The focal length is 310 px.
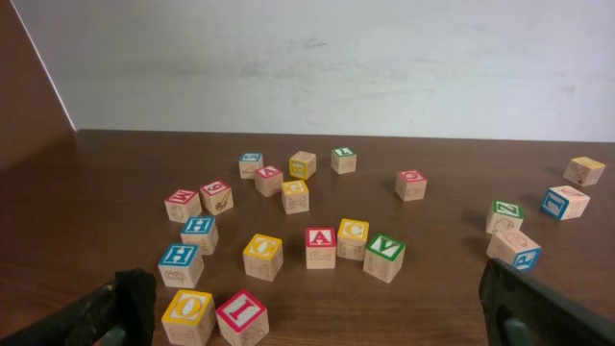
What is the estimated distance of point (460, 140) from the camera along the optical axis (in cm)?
59.6

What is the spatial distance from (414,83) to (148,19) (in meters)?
0.488

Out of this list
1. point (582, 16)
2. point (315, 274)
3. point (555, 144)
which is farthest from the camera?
point (555, 144)

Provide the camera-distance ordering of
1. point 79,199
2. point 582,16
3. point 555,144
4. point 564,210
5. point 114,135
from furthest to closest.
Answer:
point 114,135 → point 555,144 → point 582,16 → point 79,199 → point 564,210

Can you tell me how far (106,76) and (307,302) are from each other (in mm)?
597

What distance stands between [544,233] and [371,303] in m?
0.242

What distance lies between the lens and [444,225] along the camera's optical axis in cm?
38.3

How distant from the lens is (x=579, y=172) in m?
0.452

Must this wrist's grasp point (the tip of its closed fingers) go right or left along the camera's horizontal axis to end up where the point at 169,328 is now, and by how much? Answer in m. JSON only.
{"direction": "left", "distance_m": 0.107}

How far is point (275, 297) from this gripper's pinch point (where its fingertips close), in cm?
21.8

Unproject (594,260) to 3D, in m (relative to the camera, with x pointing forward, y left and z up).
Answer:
(0.329, -0.305, -0.093)

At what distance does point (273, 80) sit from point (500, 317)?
0.557m

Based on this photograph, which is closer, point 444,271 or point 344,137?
point 444,271

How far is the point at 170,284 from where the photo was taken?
300mm

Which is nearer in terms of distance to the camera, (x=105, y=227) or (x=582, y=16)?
(x=105, y=227)

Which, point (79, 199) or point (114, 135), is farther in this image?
point (114, 135)

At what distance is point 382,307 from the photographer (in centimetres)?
28.5

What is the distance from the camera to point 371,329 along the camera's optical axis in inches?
10.47

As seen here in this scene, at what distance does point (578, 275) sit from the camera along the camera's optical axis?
31.3 cm

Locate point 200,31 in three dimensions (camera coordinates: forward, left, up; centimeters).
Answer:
(55.0, 19.1, 25.2)

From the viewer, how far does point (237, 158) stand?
54.4cm

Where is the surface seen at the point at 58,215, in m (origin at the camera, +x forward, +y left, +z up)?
(0.408, 0.330, -0.056)

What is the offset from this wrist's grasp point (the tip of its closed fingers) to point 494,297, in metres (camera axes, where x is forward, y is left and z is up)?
(-0.015, -0.049, 0.002)

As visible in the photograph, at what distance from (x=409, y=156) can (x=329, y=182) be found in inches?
6.56

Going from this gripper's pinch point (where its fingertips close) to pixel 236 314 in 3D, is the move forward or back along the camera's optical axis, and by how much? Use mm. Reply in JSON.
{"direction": "forward", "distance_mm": 149}

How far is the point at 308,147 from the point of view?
1.897 ft

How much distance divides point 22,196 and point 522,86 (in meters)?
0.823
